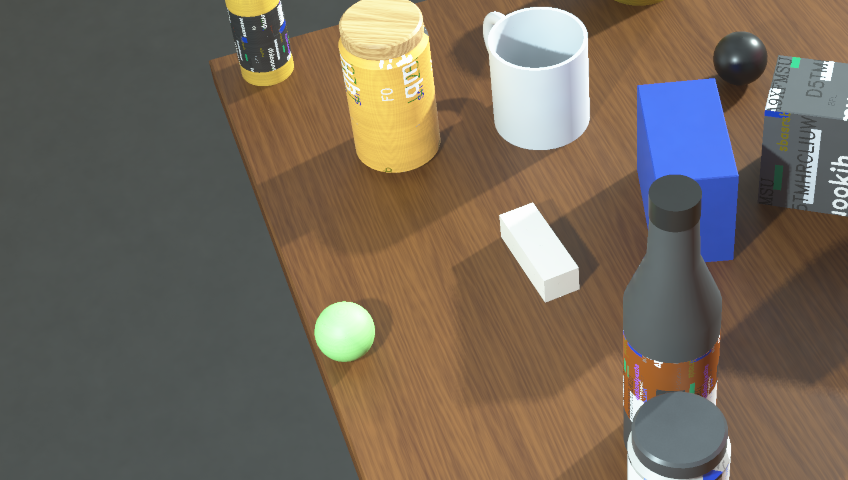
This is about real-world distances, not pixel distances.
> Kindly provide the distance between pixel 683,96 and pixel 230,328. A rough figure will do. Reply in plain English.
About 1.0 metres, straight-line.
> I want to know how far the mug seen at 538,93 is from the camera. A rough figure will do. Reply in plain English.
1.2 metres from the camera.
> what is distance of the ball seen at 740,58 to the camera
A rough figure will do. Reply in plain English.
1.3 metres, roughly.
